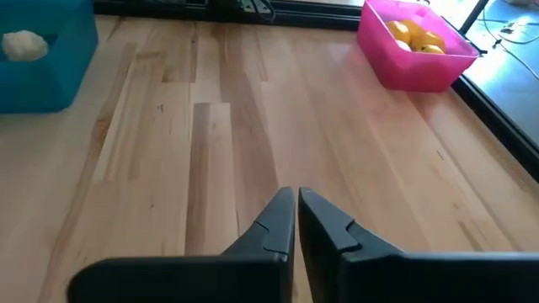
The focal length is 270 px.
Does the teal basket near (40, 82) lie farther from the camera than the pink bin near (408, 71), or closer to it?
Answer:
Closer
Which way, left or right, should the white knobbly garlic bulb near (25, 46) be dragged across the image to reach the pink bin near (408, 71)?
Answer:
Right
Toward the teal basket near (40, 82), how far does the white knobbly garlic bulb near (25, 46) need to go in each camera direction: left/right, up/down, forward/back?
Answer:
5.3 cm right, 5.2 cm down, 4.3 cm back
